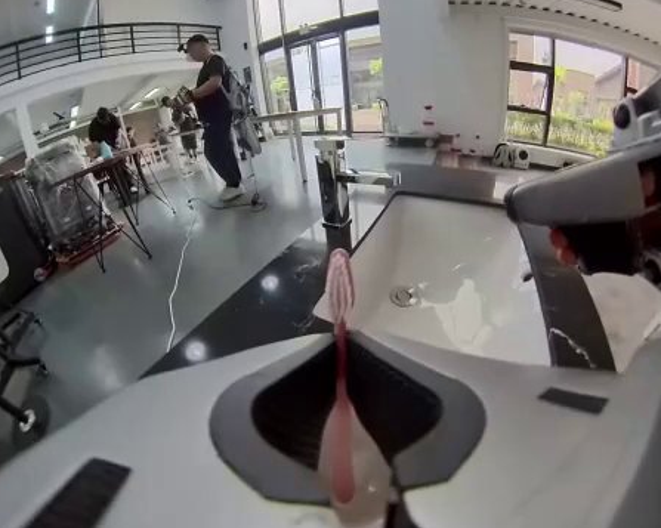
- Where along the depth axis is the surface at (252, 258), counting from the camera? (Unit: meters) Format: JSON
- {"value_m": 1.310}
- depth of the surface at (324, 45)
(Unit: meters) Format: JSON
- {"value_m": 3.368}
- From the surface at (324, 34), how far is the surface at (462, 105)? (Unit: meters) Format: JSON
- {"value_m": 3.256}
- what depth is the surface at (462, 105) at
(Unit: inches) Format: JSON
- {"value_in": 118.1}
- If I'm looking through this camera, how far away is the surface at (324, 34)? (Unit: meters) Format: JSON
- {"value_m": 3.200}
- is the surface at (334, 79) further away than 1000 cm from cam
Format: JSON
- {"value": false}
